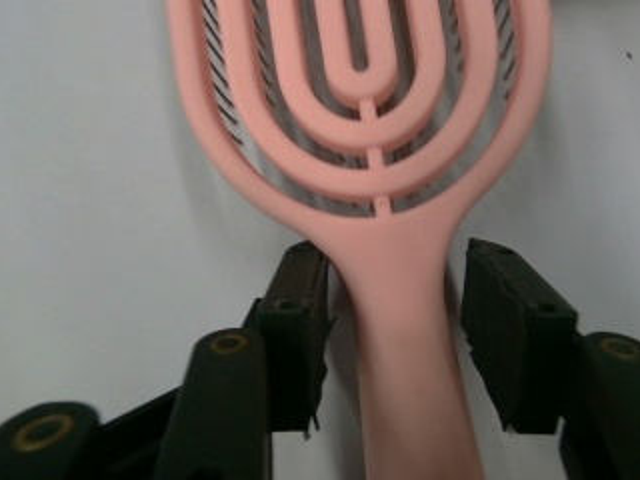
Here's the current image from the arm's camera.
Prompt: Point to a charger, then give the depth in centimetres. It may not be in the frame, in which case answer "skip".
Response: skip

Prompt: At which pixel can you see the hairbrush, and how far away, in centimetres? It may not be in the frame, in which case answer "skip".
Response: [365, 121], 7.8cm

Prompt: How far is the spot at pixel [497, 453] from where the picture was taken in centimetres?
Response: 10.9cm

